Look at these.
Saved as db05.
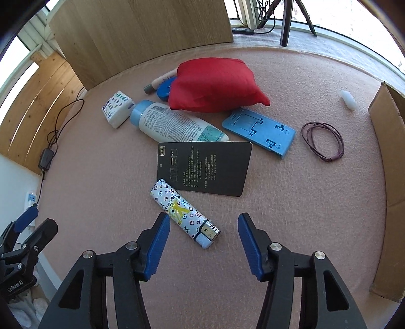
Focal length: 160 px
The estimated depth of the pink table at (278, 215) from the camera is 12 cm.
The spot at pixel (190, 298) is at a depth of 12 cm.
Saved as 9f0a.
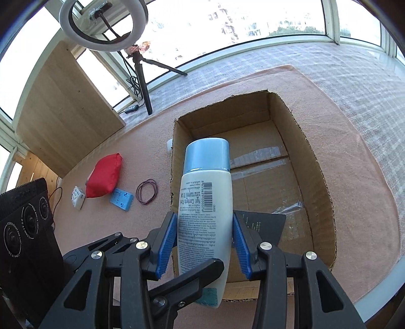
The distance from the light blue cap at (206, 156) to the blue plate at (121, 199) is 26 cm.
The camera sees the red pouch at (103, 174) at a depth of 30 cm.
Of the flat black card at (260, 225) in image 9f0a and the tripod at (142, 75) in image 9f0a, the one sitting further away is the tripod.
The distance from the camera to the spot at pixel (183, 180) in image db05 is 15 cm.
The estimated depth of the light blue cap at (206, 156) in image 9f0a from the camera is 11 cm.
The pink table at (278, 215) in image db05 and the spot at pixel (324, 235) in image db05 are 5 cm apart.
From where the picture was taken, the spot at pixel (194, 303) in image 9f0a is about 17 cm away.
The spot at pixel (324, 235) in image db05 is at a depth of 10 cm.
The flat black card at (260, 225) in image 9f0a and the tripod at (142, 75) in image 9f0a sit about 45 cm from each other.
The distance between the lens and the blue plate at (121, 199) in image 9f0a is 30 cm.
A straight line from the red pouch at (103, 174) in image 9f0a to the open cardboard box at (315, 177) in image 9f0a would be 39 cm long.
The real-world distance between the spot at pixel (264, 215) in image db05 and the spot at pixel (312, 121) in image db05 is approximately 12 cm.
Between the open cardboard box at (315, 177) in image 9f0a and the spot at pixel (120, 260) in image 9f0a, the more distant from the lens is the open cardboard box at (315, 177) in image 9f0a.
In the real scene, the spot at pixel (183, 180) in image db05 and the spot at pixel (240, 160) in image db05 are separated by 6 cm, point to point.
